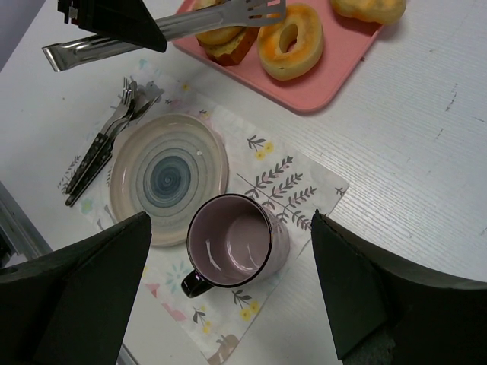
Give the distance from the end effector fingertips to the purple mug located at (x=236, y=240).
approximately 22.0 cm
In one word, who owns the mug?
Can't tell; a photo doesn't show who owns the mug.
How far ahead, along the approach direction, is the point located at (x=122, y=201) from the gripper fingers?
approximately 17.9 cm
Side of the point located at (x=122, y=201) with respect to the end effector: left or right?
left
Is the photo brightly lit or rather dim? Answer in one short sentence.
The photo is rather dim.
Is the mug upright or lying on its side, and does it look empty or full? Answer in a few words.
Lying on its side, empty
